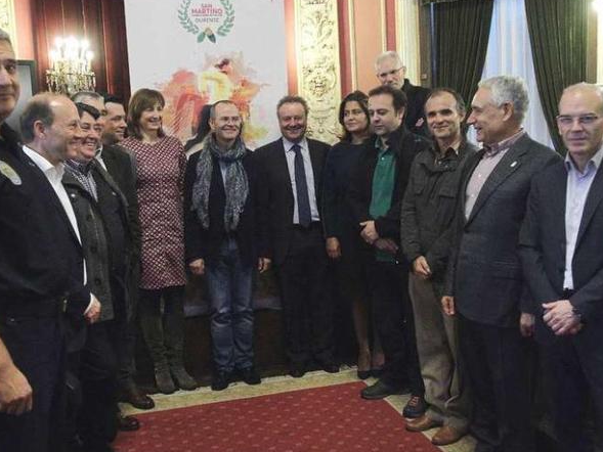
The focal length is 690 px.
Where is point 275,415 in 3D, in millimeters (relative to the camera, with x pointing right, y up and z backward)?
(-123, -910, -3304)

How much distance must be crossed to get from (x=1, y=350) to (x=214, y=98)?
4.25 metres

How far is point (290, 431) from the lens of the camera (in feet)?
10.3

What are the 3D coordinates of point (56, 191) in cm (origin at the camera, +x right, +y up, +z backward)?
(-80, 11, -224)

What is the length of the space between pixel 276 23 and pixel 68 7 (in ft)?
6.25

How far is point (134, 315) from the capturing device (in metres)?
3.42

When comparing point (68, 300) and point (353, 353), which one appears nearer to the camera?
point (68, 300)

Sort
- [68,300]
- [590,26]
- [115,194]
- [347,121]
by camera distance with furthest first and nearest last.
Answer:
[590,26] → [347,121] → [115,194] → [68,300]

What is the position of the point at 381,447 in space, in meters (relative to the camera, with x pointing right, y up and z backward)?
(0.34, -0.94, -2.93)

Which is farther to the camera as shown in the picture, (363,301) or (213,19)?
(213,19)

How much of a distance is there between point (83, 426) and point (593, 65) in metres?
4.48

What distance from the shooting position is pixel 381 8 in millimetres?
6457

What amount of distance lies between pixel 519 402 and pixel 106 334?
62.5 inches

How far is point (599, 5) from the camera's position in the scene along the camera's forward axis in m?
5.04

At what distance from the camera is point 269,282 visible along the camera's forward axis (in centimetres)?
408

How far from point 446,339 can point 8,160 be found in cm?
210

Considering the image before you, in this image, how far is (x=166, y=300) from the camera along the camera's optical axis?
11.9ft

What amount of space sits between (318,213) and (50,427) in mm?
2128

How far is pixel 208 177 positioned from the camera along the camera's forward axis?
3.55 metres

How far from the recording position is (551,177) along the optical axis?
2.21 meters

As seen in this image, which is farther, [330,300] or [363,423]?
[330,300]

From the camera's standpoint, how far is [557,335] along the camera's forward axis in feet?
7.08

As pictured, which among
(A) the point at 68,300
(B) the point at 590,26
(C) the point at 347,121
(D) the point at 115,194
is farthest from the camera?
(B) the point at 590,26
